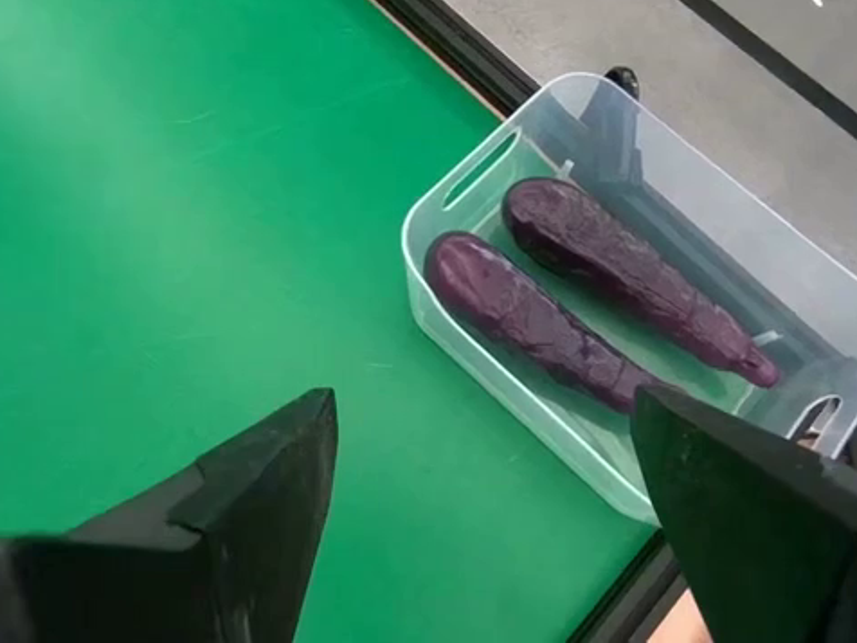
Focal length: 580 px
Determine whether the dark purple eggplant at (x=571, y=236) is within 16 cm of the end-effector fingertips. No.
